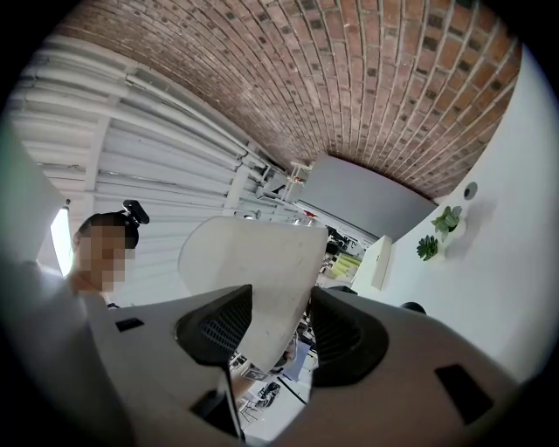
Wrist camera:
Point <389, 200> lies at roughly 35.8 in from the camera.
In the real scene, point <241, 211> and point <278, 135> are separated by 73.0 in, point to point.
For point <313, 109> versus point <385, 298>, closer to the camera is point <385, 298>.
